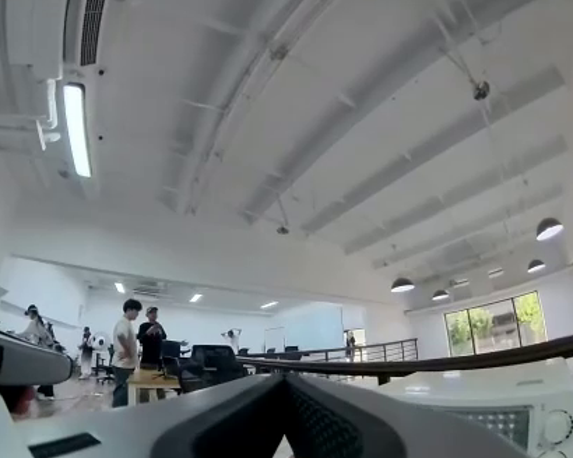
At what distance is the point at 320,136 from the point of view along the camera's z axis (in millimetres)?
2799

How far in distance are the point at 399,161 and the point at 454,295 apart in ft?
14.90

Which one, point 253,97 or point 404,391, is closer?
point 404,391

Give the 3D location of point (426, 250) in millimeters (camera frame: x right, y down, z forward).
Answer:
(3500, 419, 4711)

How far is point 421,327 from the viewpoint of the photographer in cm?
504.1

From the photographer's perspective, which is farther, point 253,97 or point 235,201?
point 235,201

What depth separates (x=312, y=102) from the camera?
239.7cm

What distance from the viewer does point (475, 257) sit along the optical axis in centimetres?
477.3

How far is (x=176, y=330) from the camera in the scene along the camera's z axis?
4.34m

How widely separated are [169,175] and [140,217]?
1019 millimetres

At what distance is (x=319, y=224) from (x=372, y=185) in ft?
4.40

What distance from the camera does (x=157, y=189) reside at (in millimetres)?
3213

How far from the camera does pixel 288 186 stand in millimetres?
3359

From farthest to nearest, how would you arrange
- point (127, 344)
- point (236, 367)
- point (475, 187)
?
1. point (475, 187)
2. point (127, 344)
3. point (236, 367)

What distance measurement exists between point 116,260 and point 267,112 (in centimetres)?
313.7

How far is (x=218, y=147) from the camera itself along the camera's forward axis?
2.60 metres

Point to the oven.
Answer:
(498, 416)

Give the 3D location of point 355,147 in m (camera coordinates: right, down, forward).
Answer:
(0.989, -1.213, 3.014)
